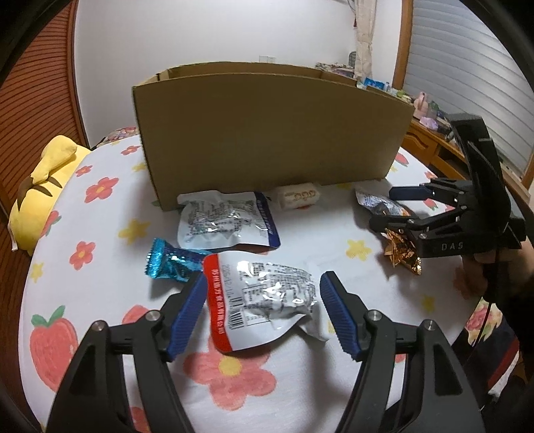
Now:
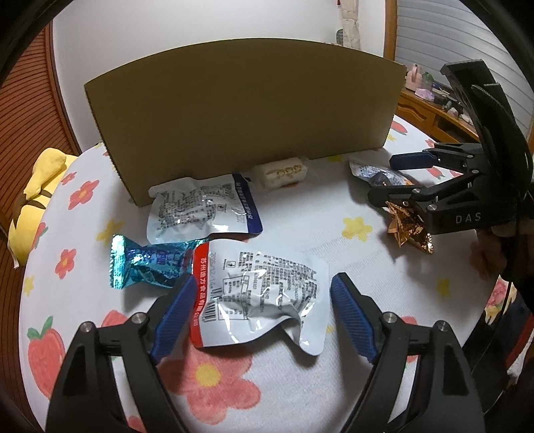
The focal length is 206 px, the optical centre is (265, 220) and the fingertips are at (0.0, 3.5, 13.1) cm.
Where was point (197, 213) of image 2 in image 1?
[225, 224]
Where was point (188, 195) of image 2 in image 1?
[217, 207]
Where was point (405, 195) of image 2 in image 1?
[401, 223]
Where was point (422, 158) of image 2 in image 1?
[418, 192]
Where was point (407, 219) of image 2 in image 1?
[401, 244]
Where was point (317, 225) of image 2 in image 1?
[326, 245]
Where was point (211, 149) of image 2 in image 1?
[239, 168]
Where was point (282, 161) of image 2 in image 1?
[299, 185]
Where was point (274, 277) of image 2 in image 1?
[287, 283]
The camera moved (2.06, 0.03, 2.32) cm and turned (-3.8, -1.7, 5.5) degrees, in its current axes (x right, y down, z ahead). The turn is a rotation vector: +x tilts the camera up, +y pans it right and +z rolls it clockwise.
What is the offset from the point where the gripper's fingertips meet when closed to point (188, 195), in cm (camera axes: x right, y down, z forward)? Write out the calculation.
In image 1: (217, 207)
Lens distortion: too large to triangulate
Depth: about 14.4 cm
Right of the camera: about -5.7 cm
Down from the camera: about -1.9 cm
Offset = (right, down, depth) - fingertips = (-5.7, -1.9, 14.4) - (0.0, 3.5, 13.1) = (-5.7, -5.4, 1.3) cm
Would closing now pinch that exact spot? no
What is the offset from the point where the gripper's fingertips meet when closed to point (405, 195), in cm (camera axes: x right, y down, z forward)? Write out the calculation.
In image 1: (401, 223)
Lens distortion: too large to triangulate
Depth: about 13.1 cm
Right of the camera: about 10.9 cm
Down from the camera: about -2.0 cm
Offset = (right, down, depth) - fingertips = (10.9, -2.0, 13.1) - (0.0, 3.5, 13.1) = (10.9, -5.5, 0.0) cm
Would closing now pinch that exact spot? no
